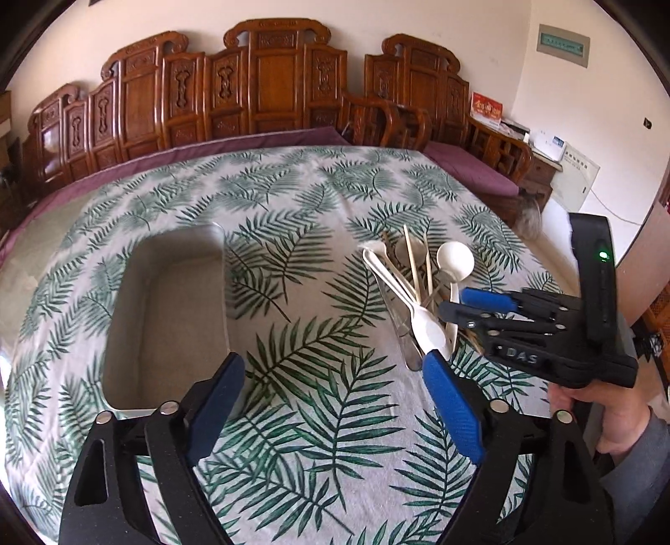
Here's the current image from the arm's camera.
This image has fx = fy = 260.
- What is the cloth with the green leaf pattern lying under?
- The leaf-patterned cloth is under the grey tray and the pile of utensils.
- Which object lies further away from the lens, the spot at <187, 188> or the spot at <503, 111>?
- the spot at <503, 111>
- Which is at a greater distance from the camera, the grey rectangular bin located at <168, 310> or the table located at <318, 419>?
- the grey rectangular bin
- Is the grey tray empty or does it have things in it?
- The grey tray is empty.
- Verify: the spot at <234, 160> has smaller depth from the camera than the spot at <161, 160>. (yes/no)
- yes
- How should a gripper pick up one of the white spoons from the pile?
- Grip one spoon gently by its handle and lift it slowly so the other utensils in the pile aren't dragged along.
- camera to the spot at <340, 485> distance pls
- 157 mm
